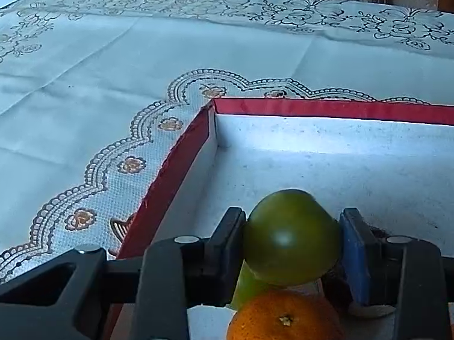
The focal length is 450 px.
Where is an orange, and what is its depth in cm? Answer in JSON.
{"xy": [282, 316], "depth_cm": 14.1}
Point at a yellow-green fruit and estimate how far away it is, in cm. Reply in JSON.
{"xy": [291, 241], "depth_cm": 13.4}
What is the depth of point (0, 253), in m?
0.193
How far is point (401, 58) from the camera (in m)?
0.411
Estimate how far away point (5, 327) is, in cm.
5.7
